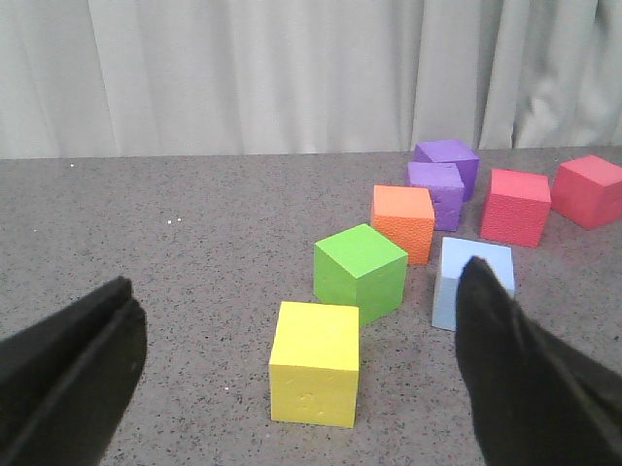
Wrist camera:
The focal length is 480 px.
- How broad is the block seen at [314, 358] (inches)?
= 2.3
- longest dimension the block seen at [314, 358]
[inches]
= 3.3
- Identify the one closer to the camera: the block seen at [314, 358] or the orange cube seen at [402, 211].
= block
- Work out how far the block seen at [314, 358] is from the orange cube seen at [402, 211]. [inches]
= 8.3
